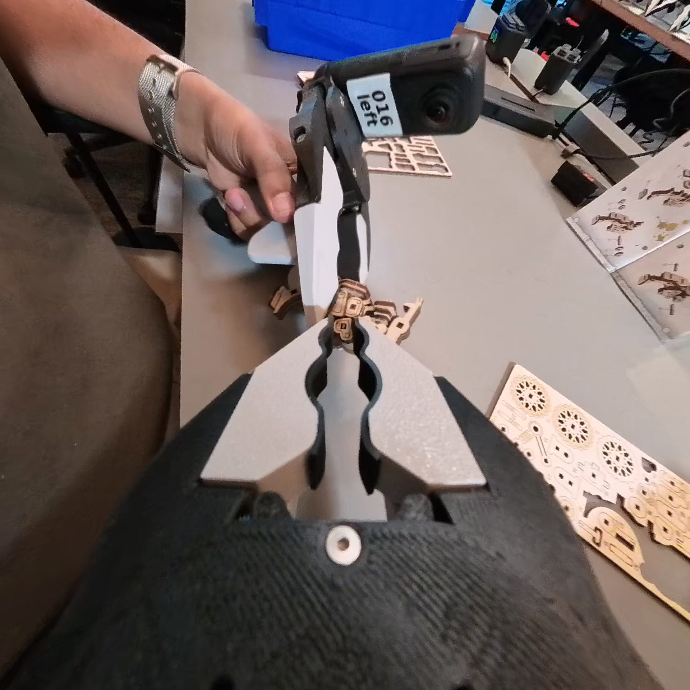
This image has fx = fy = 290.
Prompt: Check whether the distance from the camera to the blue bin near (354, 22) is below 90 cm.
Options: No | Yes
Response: Yes

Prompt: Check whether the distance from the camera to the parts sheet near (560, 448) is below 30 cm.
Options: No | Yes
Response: Yes

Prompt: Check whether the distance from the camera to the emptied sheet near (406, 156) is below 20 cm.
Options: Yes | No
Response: No

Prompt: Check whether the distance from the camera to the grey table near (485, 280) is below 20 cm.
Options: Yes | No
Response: No

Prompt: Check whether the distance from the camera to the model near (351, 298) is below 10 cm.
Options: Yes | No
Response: No

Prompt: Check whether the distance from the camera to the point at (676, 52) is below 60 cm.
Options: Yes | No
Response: No

